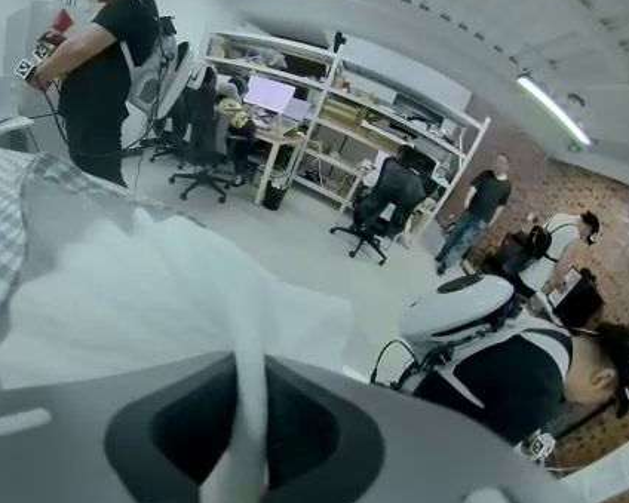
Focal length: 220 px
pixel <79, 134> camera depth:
61 cm.
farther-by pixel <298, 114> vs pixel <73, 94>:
218 cm.
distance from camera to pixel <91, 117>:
61 cm.
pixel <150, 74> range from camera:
74 cm.
